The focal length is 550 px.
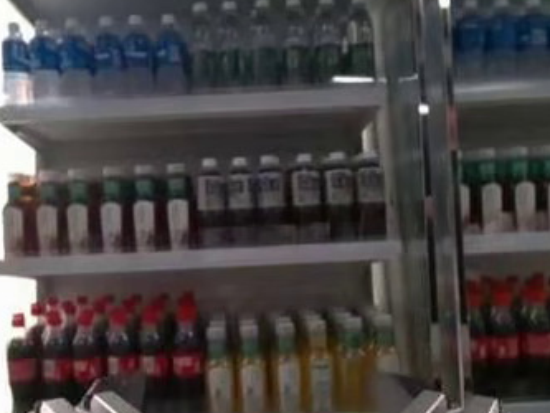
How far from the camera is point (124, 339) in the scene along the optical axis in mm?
1127

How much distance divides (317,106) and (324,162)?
0.12 metres

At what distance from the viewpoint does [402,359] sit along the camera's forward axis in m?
1.18

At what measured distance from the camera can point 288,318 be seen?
120.9 cm

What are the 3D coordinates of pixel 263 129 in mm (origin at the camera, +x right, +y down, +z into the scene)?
(-33, -194, 1415)

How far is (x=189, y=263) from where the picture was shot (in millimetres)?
1174

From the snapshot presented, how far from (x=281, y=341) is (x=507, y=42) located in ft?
2.84

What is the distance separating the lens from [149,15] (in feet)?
5.24

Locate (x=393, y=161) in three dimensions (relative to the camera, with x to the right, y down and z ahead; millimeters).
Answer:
(259, -98, 1241)

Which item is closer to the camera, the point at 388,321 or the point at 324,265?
the point at 388,321

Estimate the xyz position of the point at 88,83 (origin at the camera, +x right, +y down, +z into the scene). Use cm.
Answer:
(-43.4, -28.5, 125.3)

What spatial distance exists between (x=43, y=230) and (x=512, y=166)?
1058 mm

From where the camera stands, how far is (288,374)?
1.14m

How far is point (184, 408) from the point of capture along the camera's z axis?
1.12 meters

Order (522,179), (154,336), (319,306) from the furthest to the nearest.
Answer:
1. (319,306)
2. (522,179)
3. (154,336)

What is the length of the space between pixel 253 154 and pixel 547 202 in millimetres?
713

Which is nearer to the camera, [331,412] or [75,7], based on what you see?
[331,412]

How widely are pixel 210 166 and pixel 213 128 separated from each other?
0.20 metres

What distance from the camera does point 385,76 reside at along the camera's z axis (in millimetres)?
1298

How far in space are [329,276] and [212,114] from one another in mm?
537

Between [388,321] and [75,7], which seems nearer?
[388,321]

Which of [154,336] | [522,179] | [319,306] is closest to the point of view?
[154,336]

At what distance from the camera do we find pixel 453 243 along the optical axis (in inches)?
42.14
